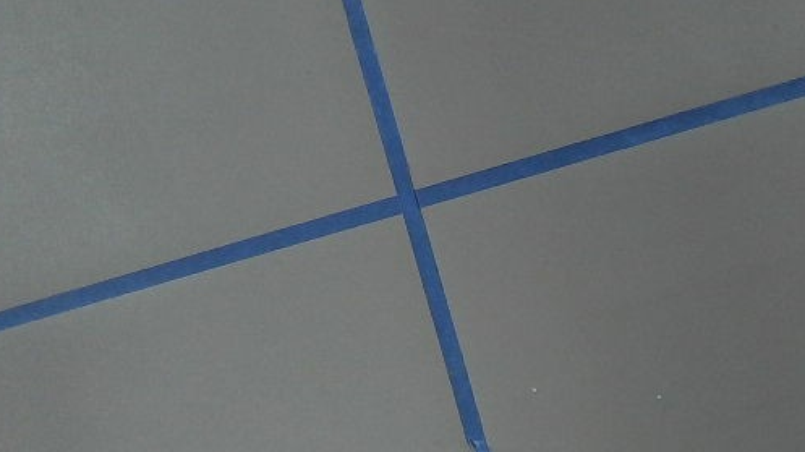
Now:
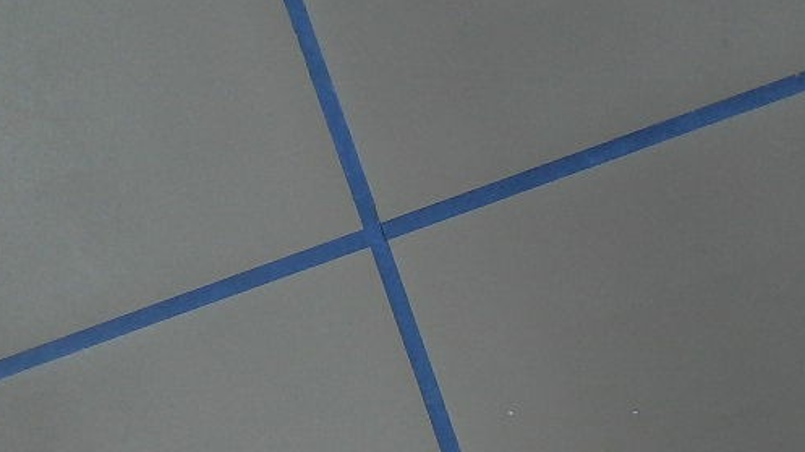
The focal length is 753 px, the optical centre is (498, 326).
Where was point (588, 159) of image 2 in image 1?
[629, 138]
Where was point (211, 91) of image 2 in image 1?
[250, 45]
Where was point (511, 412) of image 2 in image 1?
[534, 388]
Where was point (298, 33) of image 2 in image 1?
out of view
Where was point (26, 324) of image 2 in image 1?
[50, 271]
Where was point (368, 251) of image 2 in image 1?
[400, 218]
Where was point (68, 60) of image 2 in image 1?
[106, 4]
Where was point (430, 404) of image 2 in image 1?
[453, 375]
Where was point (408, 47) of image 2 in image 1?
[454, 13]
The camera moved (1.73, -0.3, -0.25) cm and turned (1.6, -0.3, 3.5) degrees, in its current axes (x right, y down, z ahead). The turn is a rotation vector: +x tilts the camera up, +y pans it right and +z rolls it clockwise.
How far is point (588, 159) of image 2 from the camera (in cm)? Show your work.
Same point in image 1: (629, 138)
Lens distortion: small
With the camera's turn undone = (629, 138) rotated by (-1.6, 0.3, -3.5) degrees = (621, 152)
Parallax in x = 621 - 588 = 33 px
Pixels from centre = 621 - 498 = 123 px
Depth = (focal length · move right - pixels from centre · move ahead) / parallax = (753 · 1.73 - 123 · (-0.25)) / 33 = (1302.69 - (-30.75)) / 33 = 1333.44 / 33 = 40.4 cm
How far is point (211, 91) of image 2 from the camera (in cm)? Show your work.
Same point in image 1: (250, 45)
Lens distortion: small
With the camera's turn undone = (250, 45) rotated by (-1.6, 0.3, -3.5) degrees = (241, 84)
Parallax in x = 241 - 211 = 30 px
Pixels from centre = 241 - 498 = -257 px
Depth = (focal length · move right - pixels from centre · move ahead) / parallax = (753 · 1.73 - (-257) · (-0.25)) / 30 = (1302.69 - 64.25) / 30 = 1238.44 / 30 = 41.3 cm
